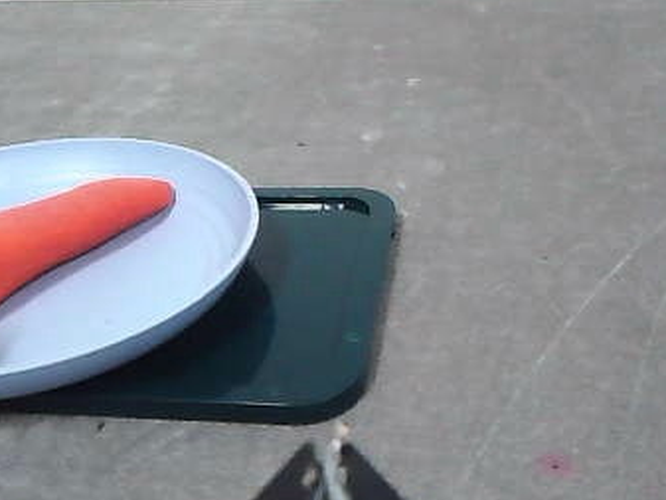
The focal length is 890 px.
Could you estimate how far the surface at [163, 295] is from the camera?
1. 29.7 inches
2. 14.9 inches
2
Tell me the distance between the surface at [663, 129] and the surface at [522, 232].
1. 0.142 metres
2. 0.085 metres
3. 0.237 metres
1
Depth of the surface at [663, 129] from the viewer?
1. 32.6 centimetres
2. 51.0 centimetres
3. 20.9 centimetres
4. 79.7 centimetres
2
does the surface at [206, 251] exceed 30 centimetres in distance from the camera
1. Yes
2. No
1
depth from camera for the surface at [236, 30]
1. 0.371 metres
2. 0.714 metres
2
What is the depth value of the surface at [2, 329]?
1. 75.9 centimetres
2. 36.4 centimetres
2
